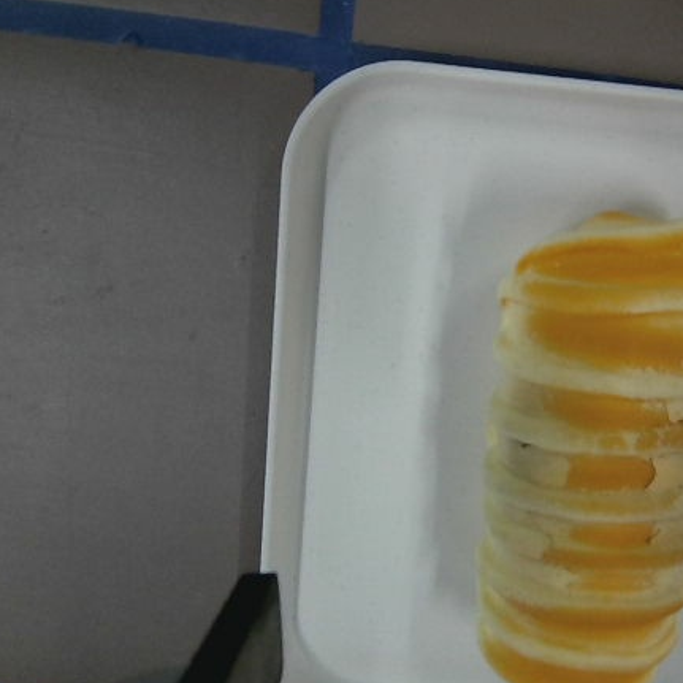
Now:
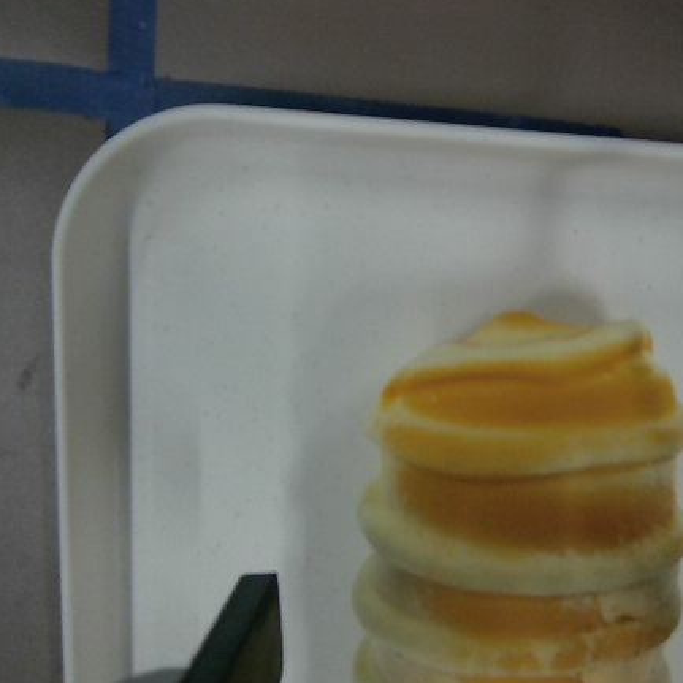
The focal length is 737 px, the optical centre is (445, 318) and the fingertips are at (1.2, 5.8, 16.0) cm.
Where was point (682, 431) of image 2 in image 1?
out of view
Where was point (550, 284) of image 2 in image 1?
[630, 196]
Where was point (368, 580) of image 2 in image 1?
[501, 398]
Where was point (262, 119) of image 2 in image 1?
[434, 72]
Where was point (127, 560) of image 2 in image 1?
[309, 400]
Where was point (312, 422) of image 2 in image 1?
[451, 298]
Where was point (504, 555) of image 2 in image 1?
[605, 369]
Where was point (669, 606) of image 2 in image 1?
out of view
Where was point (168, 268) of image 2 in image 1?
[354, 181]
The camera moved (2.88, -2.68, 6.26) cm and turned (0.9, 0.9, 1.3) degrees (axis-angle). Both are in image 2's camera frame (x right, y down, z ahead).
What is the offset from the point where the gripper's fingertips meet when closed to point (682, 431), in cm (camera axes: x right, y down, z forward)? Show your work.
Same point in image 1: out of view, so can't triangulate
Depth ≈ 14.1 cm
Right of the camera = (x − centre x) × depth ÷ focal length = (682 − 445) × 14.1 ÷ 737 = 4.5 cm
Down from the camera = (y − centre y) × depth ÷ focal length = (431 − 318) × 14.1 ÷ 737 = 2.2 cm
From the fingertips = (right, down, depth) − fingertips = (4.5, 2.2, 14.1) − (1.2, 5.8, 16.0) = (3.3, -3.6, -1.9) cm
Between the fingers? no
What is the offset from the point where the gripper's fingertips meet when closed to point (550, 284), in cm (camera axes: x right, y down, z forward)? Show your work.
Same point in image 1: (630, 196)
Lens distortion: small
With the camera's turn undone = (630, 196) rotated by (-0.9, -0.9, -1.3) degrees = (615, 204)
Disparity in y = 204 − 284 = -80 px
Pixels from centre = 204 − 318 = -114 px
Depth = (focal length × move down − pixels from centre × move ahead) ÷ disparity = (737 × (-2.68) − (-114) × 6.26) ÷ (-80) = (-1975.16 − (-713.64)) ÷ (-80) = -1261.52 ÷ (-80) = 15.8 cm
Right of the camera = (x − centre x) × depth ÷ focal length = (550 − 445) × 15.8 ÷ 737 = 2.3 cm
Down from the camera = (y − centre y) × depth ÷ focal length = (284 − 318) × 15.8 ÷ 737 = -0.7 cm
From the fingertips = (right, down, depth) − fingertips = (2.3, -0.7, 15.8) − (1.2, 5.8, 16.0) = (1.1, -6.5, -0.2) cm
Between the fingers? no
